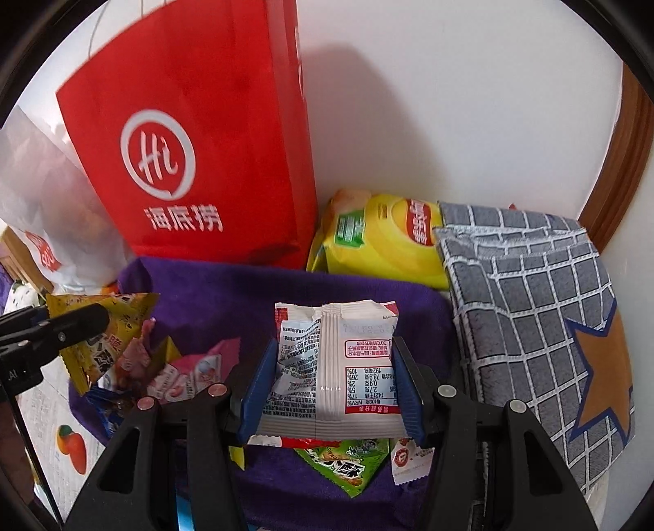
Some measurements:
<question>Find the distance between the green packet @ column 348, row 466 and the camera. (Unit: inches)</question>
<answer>5.1</answer>
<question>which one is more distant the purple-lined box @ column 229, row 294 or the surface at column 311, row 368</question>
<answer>purple-lined box @ column 229, row 294</answer>
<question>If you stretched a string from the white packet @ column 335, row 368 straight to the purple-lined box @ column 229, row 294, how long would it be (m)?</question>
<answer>0.174</answer>
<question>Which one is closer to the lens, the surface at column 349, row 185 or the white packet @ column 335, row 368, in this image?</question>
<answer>white packet @ column 335, row 368</answer>
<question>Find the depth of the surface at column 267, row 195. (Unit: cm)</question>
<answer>17.1</answer>
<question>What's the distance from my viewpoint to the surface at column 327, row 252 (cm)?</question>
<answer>23.2</answer>
